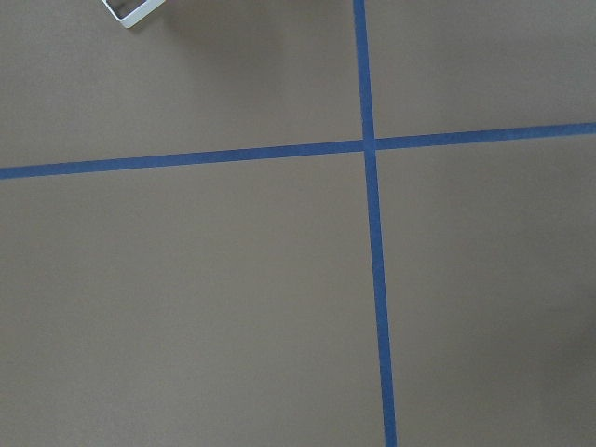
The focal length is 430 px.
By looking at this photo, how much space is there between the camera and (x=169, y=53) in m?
0.376

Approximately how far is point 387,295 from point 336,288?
44 millimetres

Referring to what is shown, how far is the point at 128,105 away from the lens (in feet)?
1.240

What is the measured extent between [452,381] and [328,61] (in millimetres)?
294

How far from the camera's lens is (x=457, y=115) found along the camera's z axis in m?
0.369

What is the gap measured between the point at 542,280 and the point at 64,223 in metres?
0.416

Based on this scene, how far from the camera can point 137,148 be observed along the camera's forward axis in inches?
14.89

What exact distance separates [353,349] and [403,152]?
175 mm

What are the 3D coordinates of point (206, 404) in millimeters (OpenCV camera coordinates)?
(-81, 156, 378)

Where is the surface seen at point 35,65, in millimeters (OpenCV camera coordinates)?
(-232, -142, 380)

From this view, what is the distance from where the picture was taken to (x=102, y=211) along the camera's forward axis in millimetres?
380

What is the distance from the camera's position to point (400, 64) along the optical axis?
0.370 metres

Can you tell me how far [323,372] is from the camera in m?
0.375

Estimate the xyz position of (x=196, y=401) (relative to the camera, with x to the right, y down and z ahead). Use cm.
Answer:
(-8.9, 15.4, 37.9)

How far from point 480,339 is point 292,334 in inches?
6.30

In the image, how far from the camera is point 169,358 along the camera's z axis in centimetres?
37.9

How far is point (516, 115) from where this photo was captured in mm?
367

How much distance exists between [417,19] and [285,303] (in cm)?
26.8
